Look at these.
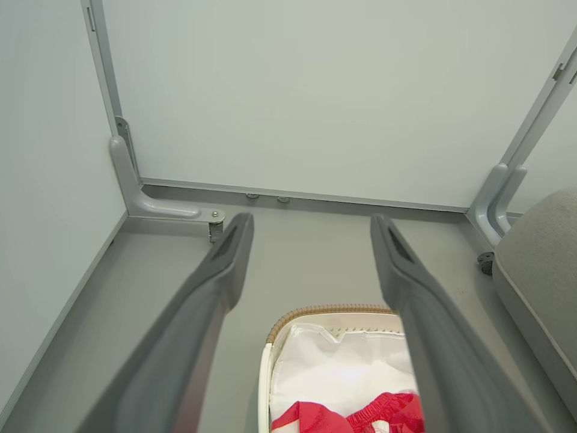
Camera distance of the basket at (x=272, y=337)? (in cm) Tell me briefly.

42.3 centimetres or so.

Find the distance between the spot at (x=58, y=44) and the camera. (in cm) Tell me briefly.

Somewhere near 44.3 centimetres.

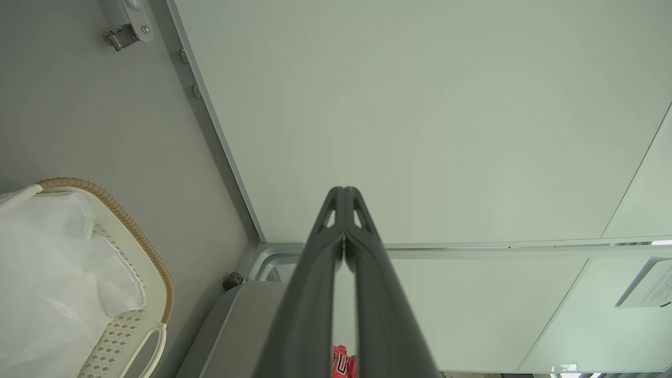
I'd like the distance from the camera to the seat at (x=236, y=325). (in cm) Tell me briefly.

69.4 centimetres from the camera.

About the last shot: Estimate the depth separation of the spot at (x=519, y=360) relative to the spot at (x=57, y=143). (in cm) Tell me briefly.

About 78.9 centimetres further away.

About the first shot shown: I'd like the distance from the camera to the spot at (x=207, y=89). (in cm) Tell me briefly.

69.7 centimetres.

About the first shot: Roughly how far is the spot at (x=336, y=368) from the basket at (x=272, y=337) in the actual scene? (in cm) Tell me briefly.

Around 15.7 centimetres.

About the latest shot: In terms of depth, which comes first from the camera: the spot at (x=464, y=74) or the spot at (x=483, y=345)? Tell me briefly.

The spot at (x=464, y=74) is nearer.

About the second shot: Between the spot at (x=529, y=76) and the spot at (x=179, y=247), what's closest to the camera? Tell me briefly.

Closer: the spot at (x=529, y=76)

